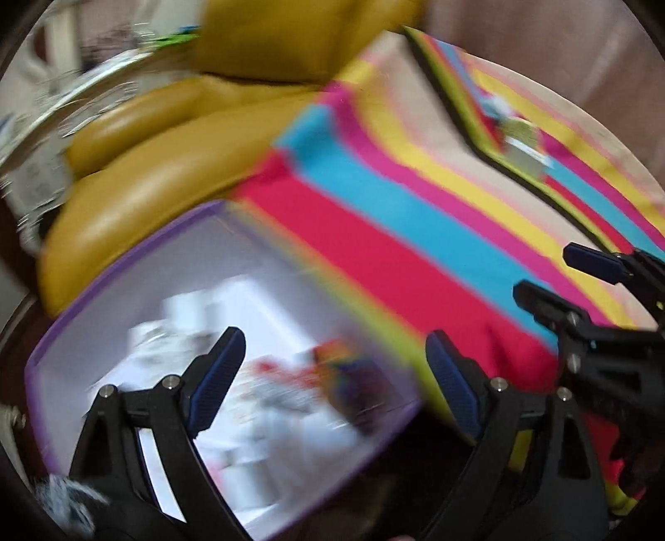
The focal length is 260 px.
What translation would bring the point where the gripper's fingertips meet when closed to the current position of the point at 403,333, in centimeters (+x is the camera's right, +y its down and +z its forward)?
(4.5, 1.0, 3.0)

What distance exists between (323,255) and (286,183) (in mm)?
95

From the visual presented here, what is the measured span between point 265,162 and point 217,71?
617mm

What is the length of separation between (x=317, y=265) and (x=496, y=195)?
235mm

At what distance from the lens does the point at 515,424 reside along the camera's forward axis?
4.8 cm

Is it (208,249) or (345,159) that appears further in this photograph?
(345,159)

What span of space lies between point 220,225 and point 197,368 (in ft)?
0.544

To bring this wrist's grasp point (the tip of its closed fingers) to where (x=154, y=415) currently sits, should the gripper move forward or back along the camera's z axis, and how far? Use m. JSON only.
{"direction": "back", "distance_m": 0.081}

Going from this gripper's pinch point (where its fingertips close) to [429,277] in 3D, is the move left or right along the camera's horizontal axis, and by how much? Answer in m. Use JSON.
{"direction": "right", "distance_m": 0.072}

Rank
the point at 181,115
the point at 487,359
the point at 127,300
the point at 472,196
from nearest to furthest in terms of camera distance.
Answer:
1. the point at 487,359
2. the point at 127,300
3. the point at 472,196
4. the point at 181,115

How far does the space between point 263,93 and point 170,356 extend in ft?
1.739

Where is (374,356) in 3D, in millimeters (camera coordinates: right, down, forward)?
(24, 57, 152)

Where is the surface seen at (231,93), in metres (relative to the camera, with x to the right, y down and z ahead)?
(-0.269, -0.441, 0.517)

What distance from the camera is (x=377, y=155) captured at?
27.1 centimetres

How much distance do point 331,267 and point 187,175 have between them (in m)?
0.179

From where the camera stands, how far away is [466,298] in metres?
0.176

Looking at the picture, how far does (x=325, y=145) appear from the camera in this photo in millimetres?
253

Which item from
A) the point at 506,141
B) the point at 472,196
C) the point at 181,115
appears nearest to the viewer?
the point at 472,196

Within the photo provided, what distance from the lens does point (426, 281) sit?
7.26 inches

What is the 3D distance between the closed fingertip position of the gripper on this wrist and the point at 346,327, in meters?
0.034

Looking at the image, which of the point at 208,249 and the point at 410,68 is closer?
the point at 208,249

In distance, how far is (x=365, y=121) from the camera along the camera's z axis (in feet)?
0.859

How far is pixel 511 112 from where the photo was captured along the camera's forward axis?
34.1cm

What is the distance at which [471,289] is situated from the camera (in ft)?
0.591

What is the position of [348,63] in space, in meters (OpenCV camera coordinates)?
(0.023, -0.361, 0.357)

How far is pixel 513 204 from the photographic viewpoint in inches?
10.02
